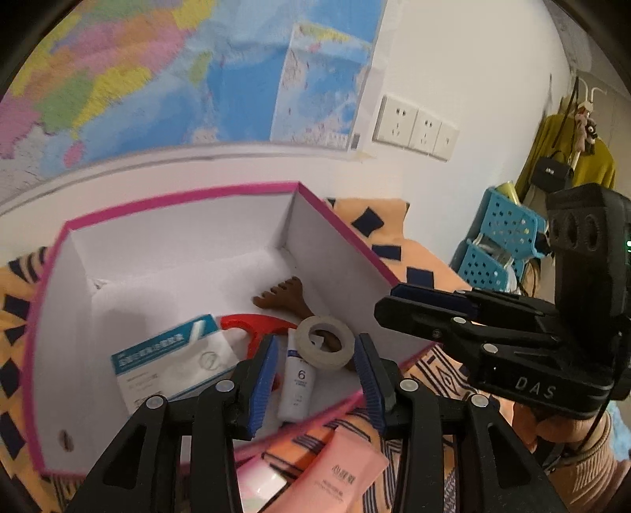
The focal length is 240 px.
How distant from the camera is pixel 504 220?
623 mm

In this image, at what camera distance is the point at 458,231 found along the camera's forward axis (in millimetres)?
719

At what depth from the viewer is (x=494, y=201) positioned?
0.636 meters

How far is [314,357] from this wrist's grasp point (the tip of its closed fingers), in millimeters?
88

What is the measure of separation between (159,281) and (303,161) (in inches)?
10.29

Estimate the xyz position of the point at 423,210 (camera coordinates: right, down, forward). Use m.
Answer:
(0.266, -0.168, 0.548)

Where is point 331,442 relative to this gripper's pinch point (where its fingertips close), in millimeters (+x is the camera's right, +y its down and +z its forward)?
(13, 104, 40)

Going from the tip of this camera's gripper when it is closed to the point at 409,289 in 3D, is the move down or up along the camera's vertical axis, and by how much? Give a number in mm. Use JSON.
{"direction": "up", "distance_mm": 27}

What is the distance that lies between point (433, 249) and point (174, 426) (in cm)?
78.0

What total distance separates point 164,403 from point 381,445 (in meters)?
0.198

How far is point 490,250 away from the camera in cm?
71.0

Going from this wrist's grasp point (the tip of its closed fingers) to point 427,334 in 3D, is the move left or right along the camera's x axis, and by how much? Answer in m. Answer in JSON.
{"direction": "right", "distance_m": 0.057}

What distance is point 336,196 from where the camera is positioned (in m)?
0.405

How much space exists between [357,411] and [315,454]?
0.058 m

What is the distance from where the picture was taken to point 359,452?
6.52 inches

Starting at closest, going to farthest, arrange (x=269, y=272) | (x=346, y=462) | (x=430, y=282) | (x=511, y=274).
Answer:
(x=346, y=462), (x=269, y=272), (x=430, y=282), (x=511, y=274)

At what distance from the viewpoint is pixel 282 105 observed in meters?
0.260

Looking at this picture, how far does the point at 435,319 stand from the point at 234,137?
0.987ft

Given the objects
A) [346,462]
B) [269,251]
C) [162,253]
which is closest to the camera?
[346,462]

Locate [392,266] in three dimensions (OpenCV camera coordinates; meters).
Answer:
(0.129, -0.020, 0.395)

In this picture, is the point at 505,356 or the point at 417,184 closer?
the point at 505,356

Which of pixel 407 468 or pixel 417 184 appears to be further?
pixel 417 184

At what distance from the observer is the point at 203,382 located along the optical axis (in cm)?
17.6

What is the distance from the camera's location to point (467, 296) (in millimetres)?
136

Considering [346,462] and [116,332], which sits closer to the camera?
[346,462]

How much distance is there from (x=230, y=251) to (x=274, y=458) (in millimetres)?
249

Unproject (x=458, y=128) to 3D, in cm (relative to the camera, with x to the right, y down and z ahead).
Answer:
(32.7, -34.4, 41.0)
